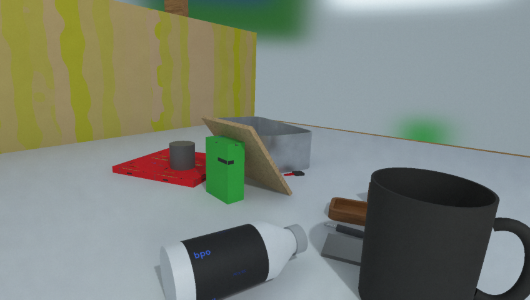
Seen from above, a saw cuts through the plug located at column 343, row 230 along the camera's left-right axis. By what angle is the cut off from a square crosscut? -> 61 deg.
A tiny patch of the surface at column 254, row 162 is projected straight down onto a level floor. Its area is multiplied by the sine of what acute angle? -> 37 deg.
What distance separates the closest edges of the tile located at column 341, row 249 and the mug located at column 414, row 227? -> 7 mm.
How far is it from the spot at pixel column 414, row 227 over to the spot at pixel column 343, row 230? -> 172 mm.
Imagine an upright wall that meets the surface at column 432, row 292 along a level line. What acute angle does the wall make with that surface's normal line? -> 89 deg.
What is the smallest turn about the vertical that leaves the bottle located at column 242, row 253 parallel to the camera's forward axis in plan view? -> 58 deg.
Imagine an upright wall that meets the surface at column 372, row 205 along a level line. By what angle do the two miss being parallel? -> 0 deg.
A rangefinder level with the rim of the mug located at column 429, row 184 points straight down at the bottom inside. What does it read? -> 107 mm.
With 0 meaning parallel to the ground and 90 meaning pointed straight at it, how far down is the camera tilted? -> 14 deg.
